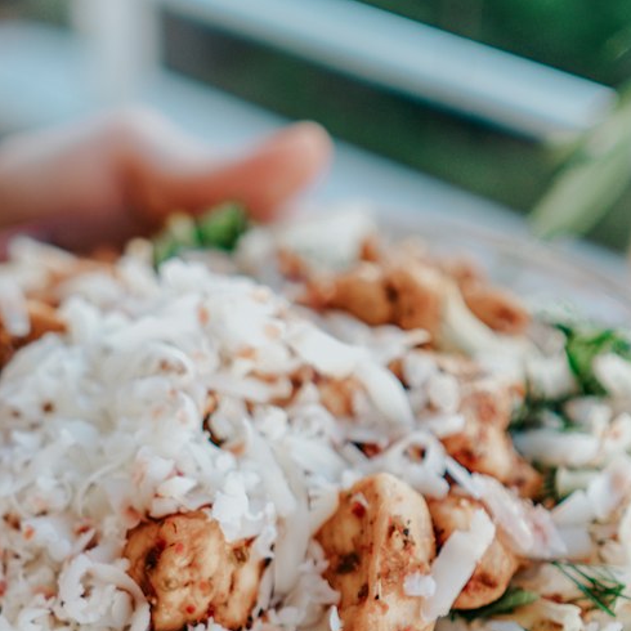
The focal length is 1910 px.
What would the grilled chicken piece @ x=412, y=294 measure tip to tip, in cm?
5.6

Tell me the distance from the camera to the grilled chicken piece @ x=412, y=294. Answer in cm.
45.5

